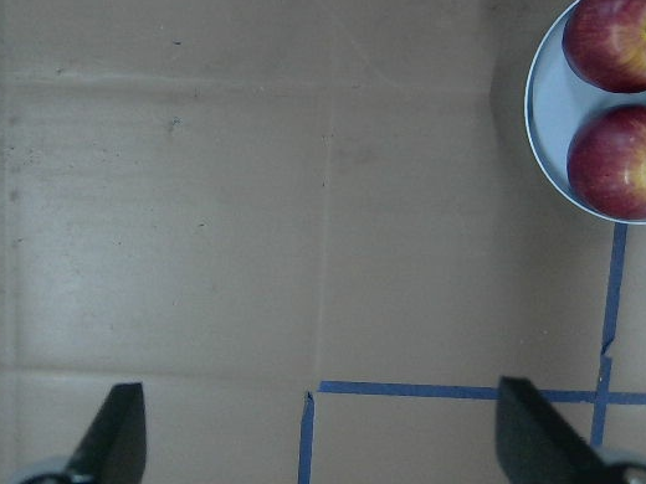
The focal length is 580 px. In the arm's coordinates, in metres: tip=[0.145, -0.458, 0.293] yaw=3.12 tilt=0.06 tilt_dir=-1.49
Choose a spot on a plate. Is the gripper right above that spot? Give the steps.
Plate: at (560, 99)
Spot straight below the gripper: (295, 245)
Error right in the image ≈ 0.202 m
Error up in the image ≈ 0.107 m
Image right, in the arm's axes = (cos(yaw), sin(yaw)) = (cos(3.12), sin(3.12)) = (-1.000, 0.022)
Image up, in the arm's axes = (-sin(yaw), cos(yaw)) = (-0.022, -1.000)
Move = error right × image right + error up × image up = 0.202 × (-1.000, 0.022) + 0.107 × (-0.022, -1.000) = (-0.204, -0.103) m
Goal = tip + move = (0.145, -0.458) + (-0.204, -0.103) = (-0.059, -0.561) m
Distance to move = √((-0.204)² + (-0.103)²) = 0.229 m
Lined up (within 0.02 m)? 0.229 ≥ 0.02, so no
